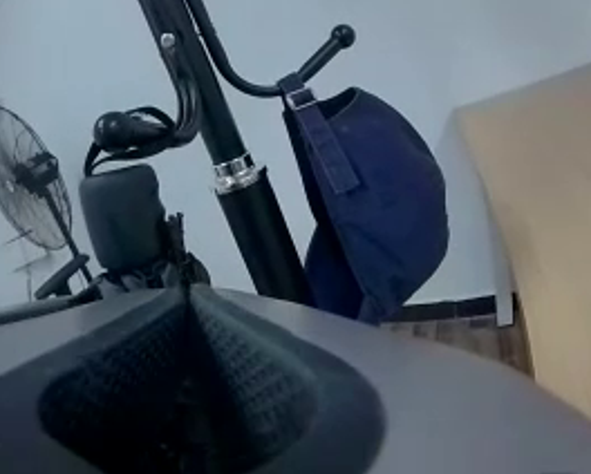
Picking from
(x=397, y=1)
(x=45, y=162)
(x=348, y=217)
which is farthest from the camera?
(x=45, y=162)

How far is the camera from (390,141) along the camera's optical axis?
274 mm

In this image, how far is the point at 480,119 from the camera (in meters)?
0.906

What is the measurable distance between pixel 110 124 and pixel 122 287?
9.1 centimetres

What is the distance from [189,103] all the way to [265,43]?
1.002 metres

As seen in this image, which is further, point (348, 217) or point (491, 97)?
point (491, 97)

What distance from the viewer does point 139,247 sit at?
0.173 metres

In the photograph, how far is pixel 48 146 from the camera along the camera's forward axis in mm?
1726

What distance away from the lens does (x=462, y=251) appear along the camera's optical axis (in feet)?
4.349

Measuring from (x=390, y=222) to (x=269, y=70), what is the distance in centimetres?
105.4

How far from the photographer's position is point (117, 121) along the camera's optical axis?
0.529 ft

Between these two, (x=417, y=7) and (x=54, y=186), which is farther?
(x=54, y=186)

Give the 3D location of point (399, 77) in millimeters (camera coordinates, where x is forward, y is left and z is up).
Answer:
(1052, -361, 485)

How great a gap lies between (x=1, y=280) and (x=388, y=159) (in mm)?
2807

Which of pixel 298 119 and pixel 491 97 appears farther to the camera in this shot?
pixel 491 97

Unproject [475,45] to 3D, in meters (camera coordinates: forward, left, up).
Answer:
(0.942, -0.588, 0.523)

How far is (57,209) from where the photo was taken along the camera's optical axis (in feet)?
5.095

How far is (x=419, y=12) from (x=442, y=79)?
219mm

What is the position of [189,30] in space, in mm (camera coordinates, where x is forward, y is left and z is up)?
(242, 83, 173)

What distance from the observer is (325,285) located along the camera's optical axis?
0.414m

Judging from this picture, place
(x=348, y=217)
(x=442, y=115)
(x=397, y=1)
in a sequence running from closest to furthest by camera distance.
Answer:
(x=348, y=217) → (x=397, y=1) → (x=442, y=115)

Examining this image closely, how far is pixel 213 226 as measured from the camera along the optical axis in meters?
1.626

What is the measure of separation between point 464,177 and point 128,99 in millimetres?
1428
